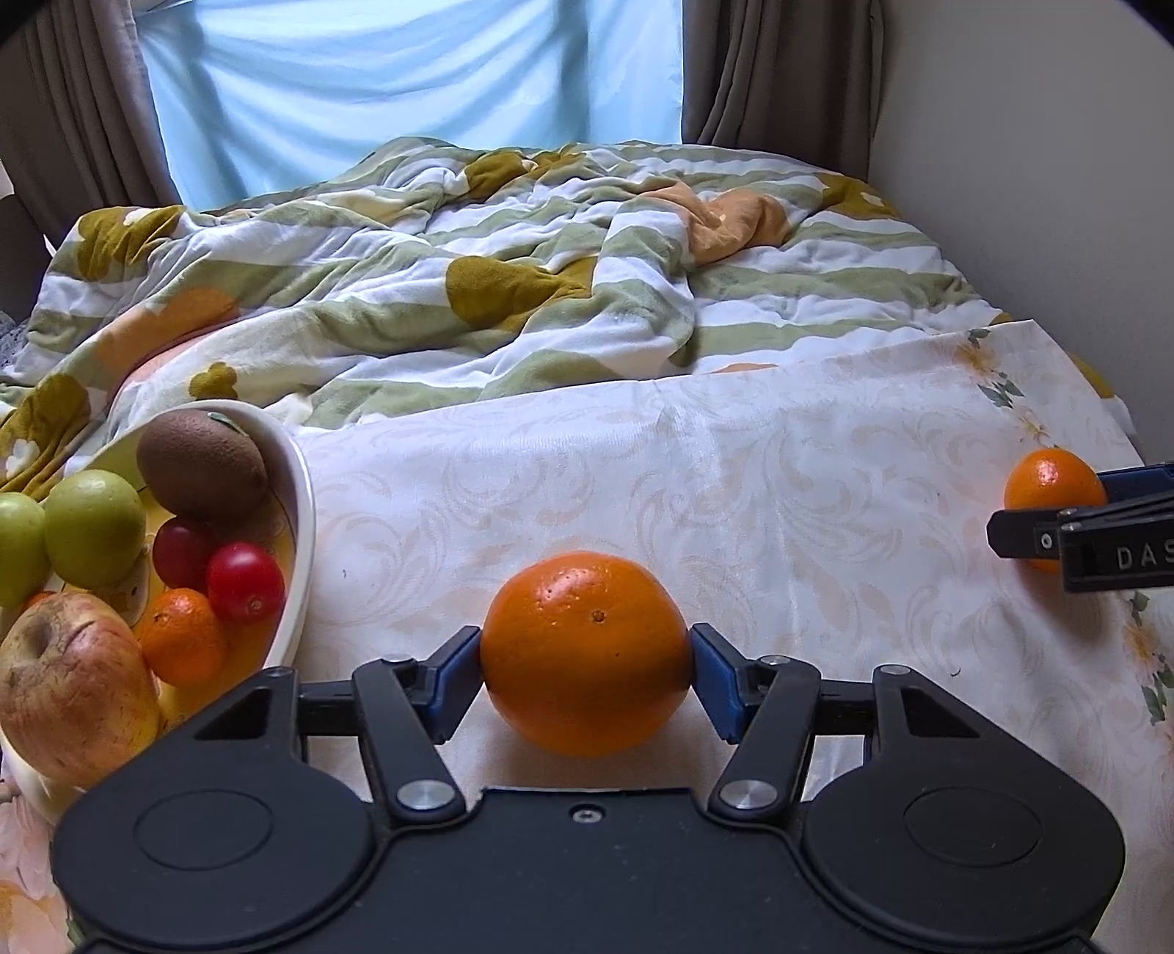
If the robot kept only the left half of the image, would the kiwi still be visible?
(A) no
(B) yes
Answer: (B)
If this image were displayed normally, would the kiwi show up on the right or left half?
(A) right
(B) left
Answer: (B)
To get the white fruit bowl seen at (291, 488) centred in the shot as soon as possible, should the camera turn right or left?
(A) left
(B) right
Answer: (A)
